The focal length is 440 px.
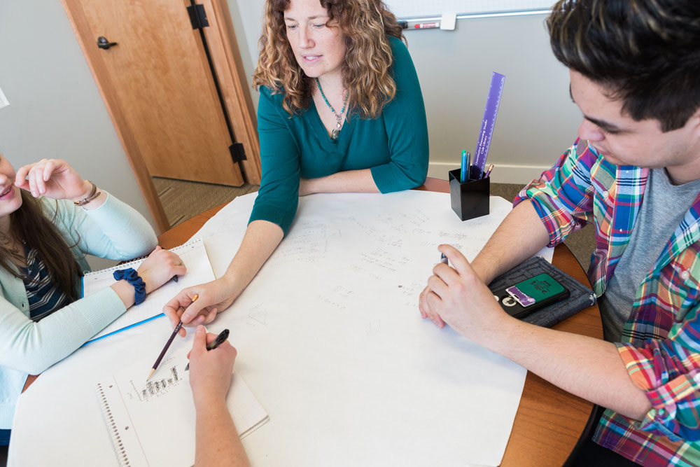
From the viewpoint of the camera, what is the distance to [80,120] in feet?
6.48

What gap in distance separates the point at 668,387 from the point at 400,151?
88cm

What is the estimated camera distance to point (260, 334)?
887mm

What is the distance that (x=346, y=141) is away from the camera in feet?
4.36

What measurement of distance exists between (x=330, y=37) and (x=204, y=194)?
213 cm

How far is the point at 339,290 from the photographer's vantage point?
96 cm

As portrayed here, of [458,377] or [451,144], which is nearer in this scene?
[458,377]

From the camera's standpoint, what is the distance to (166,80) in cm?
278

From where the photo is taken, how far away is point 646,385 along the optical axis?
2.09 ft

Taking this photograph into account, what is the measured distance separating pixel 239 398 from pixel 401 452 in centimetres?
29

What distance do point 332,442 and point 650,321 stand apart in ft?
1.96

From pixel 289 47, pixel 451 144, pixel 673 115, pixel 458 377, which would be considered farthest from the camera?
pixel 451 144

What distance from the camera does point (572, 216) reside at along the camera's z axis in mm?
979

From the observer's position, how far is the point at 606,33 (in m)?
0.56

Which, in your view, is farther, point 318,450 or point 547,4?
point 547,4

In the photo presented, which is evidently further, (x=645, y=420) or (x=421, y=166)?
(x=421, y=166)

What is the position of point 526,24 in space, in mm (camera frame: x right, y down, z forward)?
(830, -982, 2082)

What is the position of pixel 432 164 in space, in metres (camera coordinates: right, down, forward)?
(0.51, -0.42, 2.73)

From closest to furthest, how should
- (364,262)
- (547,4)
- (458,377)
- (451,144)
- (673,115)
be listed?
(673,115)
(458,377)
(364,262)
(547,4)
(451,144)

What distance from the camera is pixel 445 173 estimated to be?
270 centimetres

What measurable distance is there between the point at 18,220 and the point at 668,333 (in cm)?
140

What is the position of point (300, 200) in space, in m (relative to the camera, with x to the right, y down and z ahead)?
(-0.15, -0.10, 1.33)

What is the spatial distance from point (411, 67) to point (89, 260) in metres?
1.65
